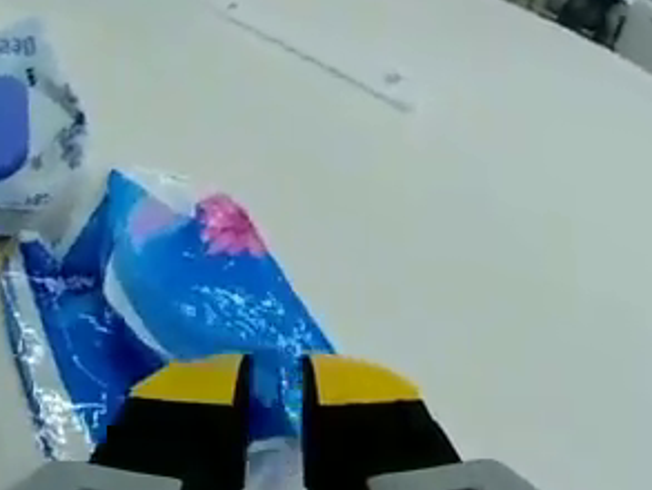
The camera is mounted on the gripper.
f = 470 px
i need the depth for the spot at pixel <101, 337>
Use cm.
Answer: Roughly 15.3 cm from the viewpoint.
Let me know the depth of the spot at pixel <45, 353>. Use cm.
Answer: The camera is 14.5 cm from the spot at pixel <45, 353>.
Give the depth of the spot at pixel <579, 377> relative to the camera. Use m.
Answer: I'd say 0.188 m.
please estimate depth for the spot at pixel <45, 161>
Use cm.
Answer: The camera is 20.3 cm from the spot at pixel <45, 161>.
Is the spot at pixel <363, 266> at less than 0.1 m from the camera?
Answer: no
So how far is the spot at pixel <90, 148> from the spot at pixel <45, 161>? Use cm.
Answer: roughly 3.1 cm
